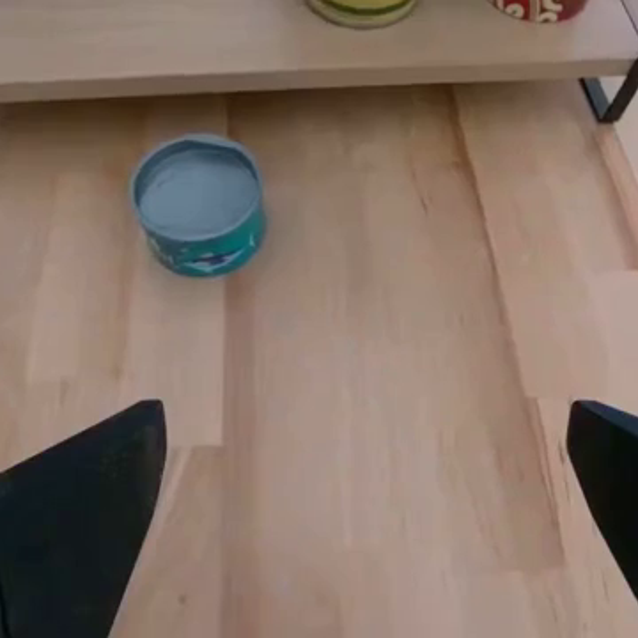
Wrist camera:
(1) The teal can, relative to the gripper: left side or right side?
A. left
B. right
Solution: A
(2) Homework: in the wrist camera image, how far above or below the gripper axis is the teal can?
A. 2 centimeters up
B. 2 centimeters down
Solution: A
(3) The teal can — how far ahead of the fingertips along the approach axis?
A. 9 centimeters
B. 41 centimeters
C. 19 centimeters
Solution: C
